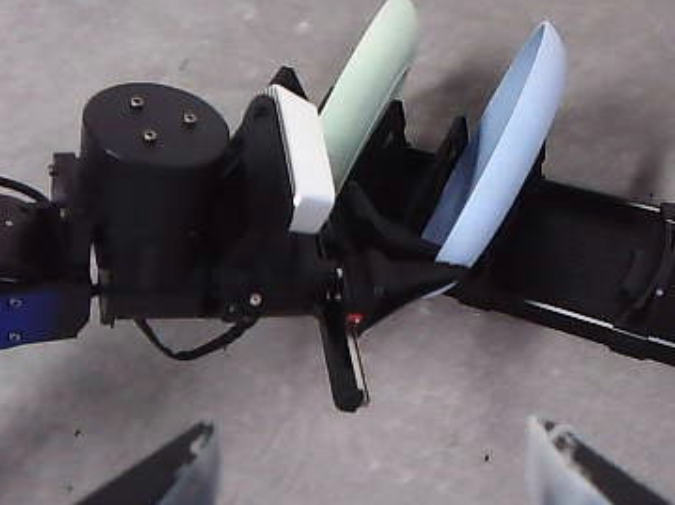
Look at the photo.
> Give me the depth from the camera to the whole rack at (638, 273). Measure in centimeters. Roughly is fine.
57 cm
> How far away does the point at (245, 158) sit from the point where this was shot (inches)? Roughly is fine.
16 in
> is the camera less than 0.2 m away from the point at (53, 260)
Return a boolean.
false
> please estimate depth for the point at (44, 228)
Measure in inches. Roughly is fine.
16 in
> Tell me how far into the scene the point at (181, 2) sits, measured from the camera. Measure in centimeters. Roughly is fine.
88 cm
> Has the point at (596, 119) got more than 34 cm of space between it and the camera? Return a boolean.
true
